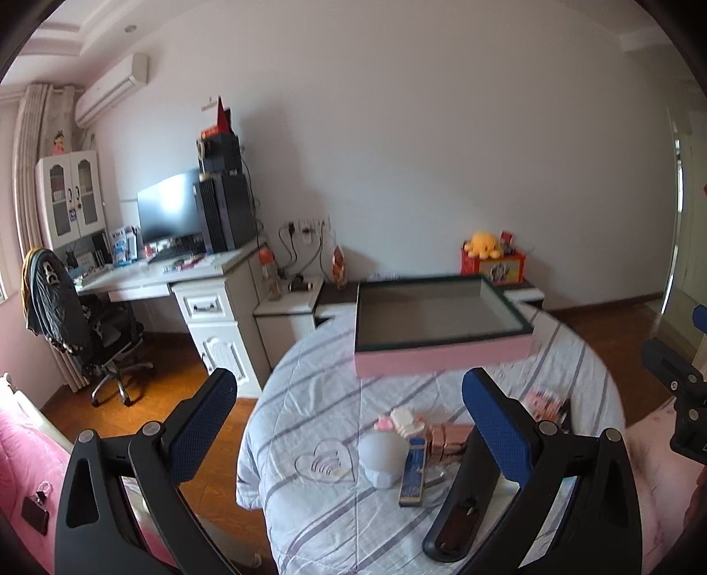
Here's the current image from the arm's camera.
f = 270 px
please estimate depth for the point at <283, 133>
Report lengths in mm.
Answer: Approximately 1271 mm.
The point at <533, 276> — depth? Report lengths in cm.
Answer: I'd say 148.2 cm.
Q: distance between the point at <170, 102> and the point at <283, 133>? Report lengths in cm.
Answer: My estimate is 90.9 cm.
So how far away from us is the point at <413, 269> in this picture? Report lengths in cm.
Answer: Roughly 152.7 cm from the viewpoint.
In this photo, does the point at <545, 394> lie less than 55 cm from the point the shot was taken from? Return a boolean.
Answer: true
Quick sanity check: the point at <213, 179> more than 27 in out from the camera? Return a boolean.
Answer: true
